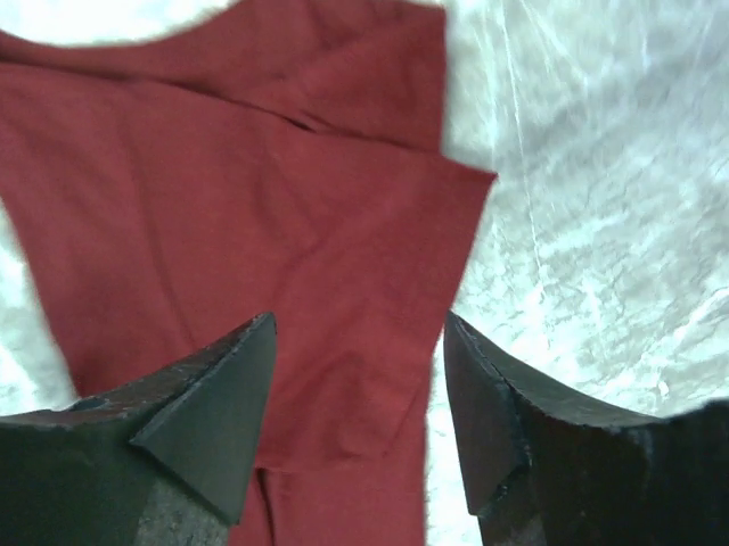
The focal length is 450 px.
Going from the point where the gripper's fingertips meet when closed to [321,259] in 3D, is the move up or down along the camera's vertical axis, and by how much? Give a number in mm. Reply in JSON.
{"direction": "up", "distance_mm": 24}

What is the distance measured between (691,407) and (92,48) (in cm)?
36.1

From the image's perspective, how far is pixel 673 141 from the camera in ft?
0.637

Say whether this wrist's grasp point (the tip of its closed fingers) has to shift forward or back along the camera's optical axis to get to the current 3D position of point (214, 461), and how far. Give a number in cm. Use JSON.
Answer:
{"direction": "back", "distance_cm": 5.8}

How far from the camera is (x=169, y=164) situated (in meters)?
0.237

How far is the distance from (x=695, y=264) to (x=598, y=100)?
0.295 ft

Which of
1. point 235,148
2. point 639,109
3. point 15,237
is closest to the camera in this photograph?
point 639,109

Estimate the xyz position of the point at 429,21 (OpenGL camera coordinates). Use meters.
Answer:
(0.025, 0.109, -0.194)

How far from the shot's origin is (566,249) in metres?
0.217

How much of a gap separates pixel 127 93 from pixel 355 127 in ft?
0.404

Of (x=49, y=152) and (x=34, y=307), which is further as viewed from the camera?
(x=34, y=307)

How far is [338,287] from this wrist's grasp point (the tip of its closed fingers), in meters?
0.097

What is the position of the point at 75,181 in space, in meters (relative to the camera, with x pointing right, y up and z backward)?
(-0.169, 0.051, -0.252)

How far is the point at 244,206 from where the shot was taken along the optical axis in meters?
0.237

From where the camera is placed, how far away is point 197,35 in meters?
0.216

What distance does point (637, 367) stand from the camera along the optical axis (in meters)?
0.228

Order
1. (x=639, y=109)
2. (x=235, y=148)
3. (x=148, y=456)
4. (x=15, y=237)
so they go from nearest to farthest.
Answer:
(x=148, y=456) → (x=639, y=109) → (x=235, y=148) → (x=15, y=237)

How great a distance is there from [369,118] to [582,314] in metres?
0.144

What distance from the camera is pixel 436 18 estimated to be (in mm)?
194

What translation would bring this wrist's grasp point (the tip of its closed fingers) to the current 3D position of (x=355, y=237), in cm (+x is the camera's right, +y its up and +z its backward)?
(-0.4, 3.6, -8.4)

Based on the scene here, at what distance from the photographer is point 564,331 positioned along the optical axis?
0.753 feet

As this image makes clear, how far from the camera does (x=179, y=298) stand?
264 millimetres

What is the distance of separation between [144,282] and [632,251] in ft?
0.873

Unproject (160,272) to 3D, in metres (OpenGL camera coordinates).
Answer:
(-0.125, -0.001, -0.261)

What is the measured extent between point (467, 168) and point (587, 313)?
0.312 feet

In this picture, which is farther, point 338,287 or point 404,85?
point 338,287
